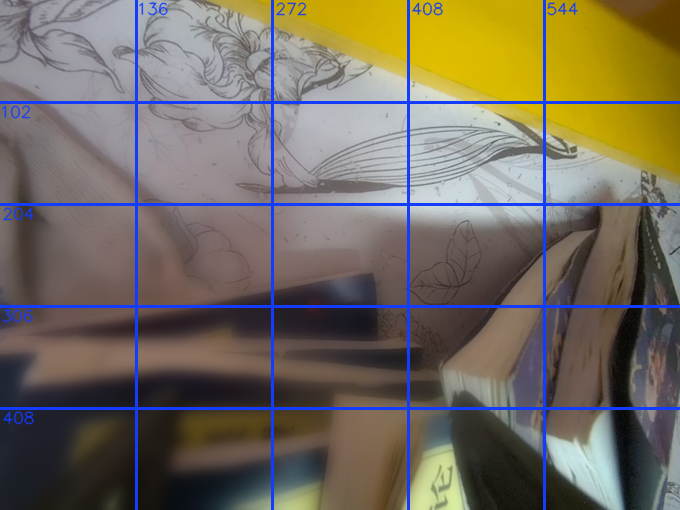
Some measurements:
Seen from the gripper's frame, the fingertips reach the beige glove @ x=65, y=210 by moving 10.4 cm to the left, 4.1 cm up and 5.9 cm forward.
